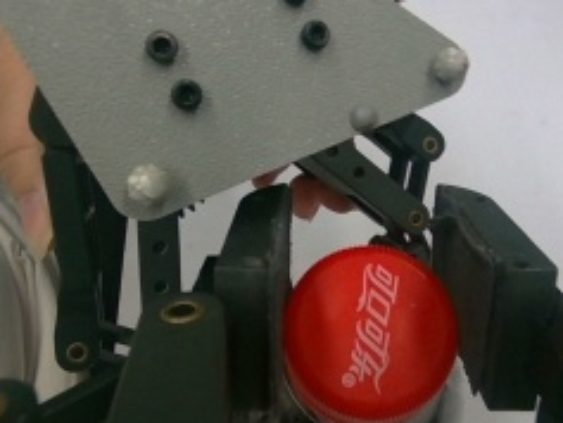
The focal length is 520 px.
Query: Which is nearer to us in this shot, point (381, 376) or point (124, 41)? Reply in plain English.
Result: Point (124, 41).
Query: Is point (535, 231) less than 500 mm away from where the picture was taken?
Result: Yep
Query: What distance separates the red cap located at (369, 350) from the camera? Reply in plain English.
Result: Around 88 mm.
